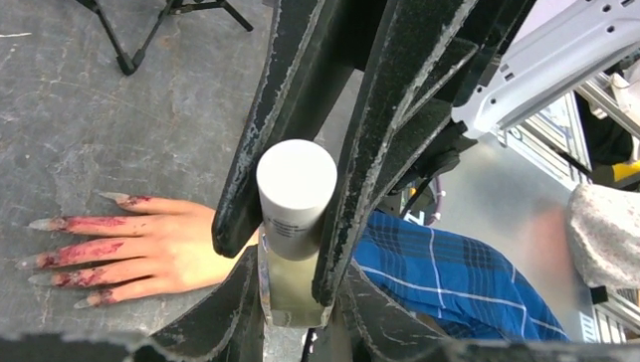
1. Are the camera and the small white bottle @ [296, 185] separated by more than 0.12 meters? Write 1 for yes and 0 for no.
0
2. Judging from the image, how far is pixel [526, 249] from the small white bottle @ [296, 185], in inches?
About 28.2 inches, straight-line.
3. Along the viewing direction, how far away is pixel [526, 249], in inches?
27.7 inches, roughly.
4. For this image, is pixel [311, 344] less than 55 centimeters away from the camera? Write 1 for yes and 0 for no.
1
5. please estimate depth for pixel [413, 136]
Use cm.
Looks like 12.5 centimeters.
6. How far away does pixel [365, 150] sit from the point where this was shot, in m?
0.084 meters or so.
